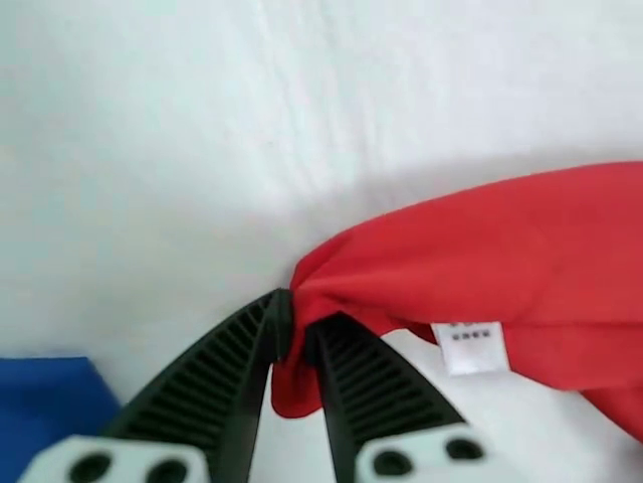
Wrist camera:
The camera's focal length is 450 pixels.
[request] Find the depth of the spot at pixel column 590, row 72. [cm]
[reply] Depth: 11.9cm.
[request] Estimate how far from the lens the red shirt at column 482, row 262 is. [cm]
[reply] Looks like 12.3cm.
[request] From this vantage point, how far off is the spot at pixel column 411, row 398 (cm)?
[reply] 9.0cm from the camera.
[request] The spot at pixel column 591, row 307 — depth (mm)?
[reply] 127mm from the camera.
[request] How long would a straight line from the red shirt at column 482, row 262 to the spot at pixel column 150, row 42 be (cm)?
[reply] About 10.9cm apart.
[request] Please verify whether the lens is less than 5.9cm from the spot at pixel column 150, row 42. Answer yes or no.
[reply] no
